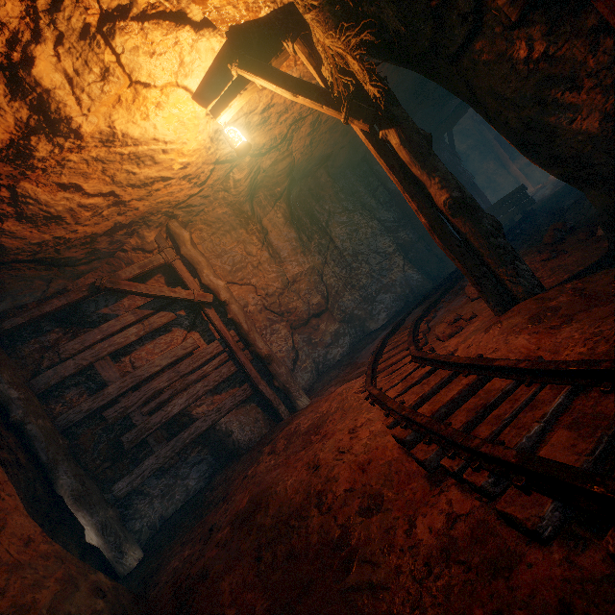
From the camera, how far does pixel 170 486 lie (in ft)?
18.1

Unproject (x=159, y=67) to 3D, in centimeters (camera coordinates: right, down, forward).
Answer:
(-163, -263, 338)

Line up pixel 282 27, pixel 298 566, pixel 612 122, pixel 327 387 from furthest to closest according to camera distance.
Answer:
pixel 327 387
pixel 282 27
pixel 612 122
pixel 298 566

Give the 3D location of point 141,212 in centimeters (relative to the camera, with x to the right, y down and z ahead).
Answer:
(-290, -166, 539)

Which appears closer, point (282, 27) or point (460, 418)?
point (460, 418)

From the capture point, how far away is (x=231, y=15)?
10.8 feet

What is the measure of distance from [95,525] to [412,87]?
10986mm

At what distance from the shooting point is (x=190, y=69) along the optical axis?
3.65m

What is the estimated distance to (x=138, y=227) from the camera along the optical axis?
19.0ft

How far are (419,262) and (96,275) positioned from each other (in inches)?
343

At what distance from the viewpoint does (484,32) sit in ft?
8.60

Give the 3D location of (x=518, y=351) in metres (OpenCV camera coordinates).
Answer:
(1.86, 0.38, 2.71)

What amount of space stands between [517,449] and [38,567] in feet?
12.1

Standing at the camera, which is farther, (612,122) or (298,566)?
(612,122)

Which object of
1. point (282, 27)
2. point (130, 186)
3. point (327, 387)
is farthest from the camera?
point (327, 387)

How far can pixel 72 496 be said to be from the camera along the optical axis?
13.8 feet

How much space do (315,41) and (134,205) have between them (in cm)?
365

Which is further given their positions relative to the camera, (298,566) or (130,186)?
(130,186)

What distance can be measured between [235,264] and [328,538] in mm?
5910

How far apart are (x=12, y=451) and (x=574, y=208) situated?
9540 mm

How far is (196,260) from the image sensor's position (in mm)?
6164

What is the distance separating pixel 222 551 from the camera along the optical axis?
2.77 meters

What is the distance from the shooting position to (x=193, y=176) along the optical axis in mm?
5336
